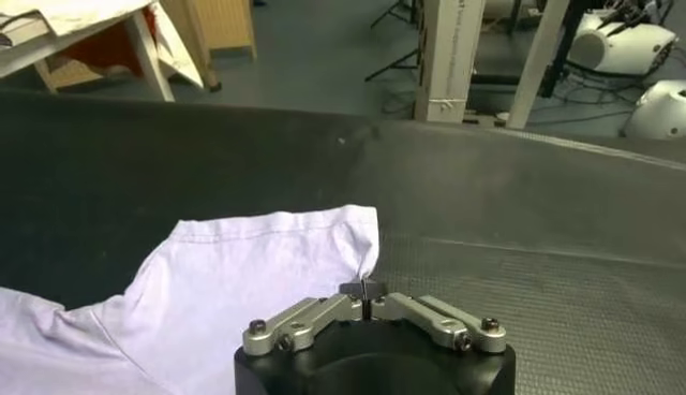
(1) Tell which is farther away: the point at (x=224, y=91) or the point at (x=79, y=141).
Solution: point at (x=224, y=91)
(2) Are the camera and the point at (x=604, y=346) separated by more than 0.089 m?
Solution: yes
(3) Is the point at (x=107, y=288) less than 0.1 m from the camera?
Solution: no
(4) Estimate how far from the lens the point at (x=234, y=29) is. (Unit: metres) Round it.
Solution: 2.3
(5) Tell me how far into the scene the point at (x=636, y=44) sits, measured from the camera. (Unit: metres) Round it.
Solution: 2.0
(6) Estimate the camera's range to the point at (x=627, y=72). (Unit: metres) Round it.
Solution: 2.1
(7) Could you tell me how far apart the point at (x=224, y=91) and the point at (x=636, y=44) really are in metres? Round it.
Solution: 2.4
